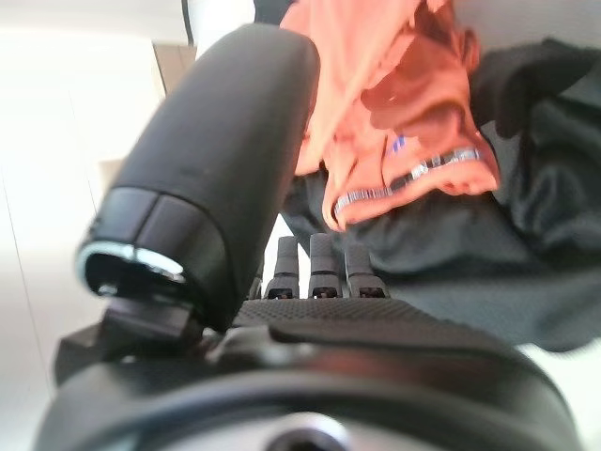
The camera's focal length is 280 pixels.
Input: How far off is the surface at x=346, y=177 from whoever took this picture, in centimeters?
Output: 30.2 centimeters
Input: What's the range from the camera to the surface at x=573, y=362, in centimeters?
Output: 24.6 centimeters
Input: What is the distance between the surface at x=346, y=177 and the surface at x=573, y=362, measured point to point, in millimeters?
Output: 258 millimeters
